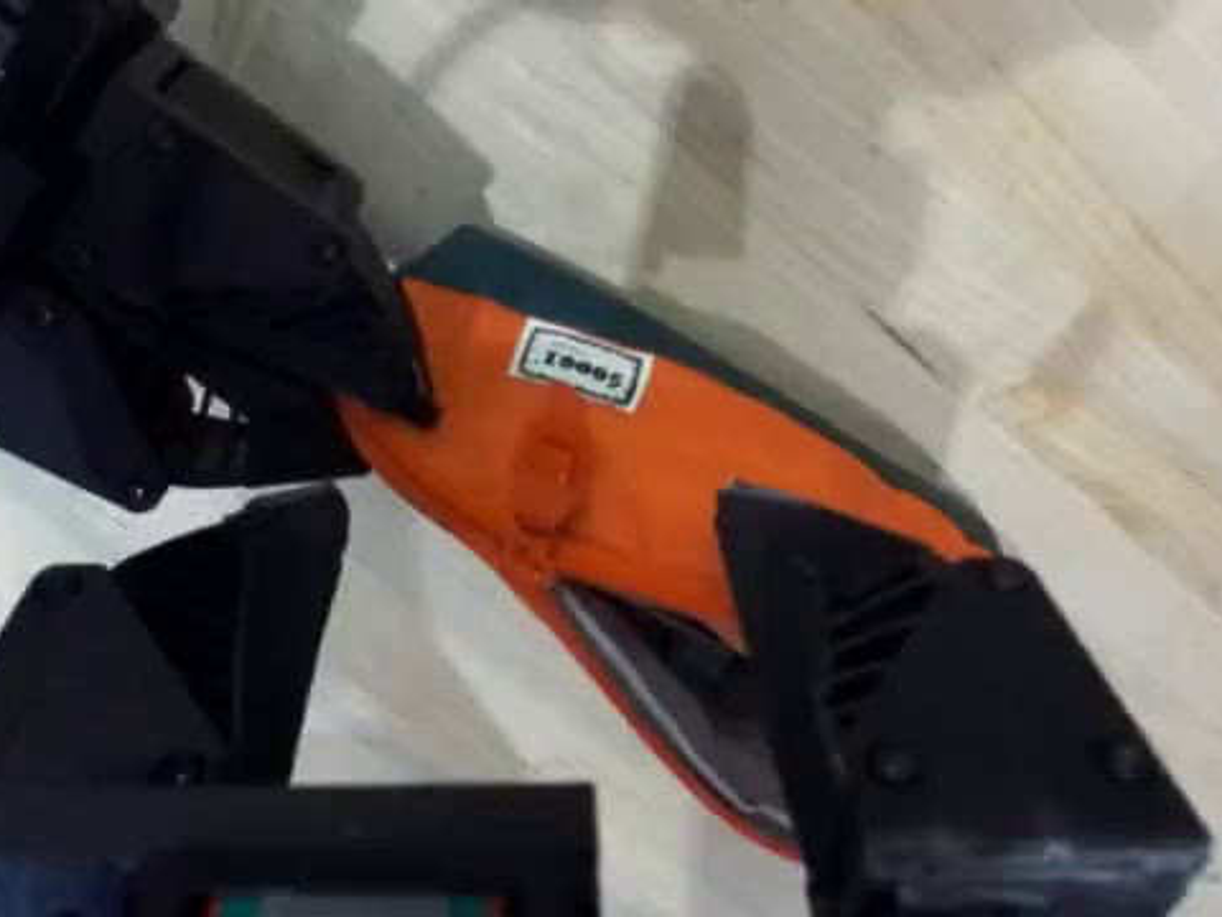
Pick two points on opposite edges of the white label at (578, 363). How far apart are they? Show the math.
Actual size ≈ 3.6 cm
Opposite edges: (516, 344), (645, 384)
Size in pixels = √((645 − 516)² + (384 − 344)²) = 135 px
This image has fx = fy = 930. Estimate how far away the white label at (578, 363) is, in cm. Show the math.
Depth = focal length × actual size ÷ size in pixels = 930 × 3.6 ÷ 135 = 24.8 cm
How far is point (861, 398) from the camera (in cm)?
29.1
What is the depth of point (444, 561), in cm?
33.3
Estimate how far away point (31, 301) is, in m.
0.18
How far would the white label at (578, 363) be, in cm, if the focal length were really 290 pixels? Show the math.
Depth = focal length × actual size ÷ size in pixels = 290 × 3.6 ÷ 135 = 7.7 cm
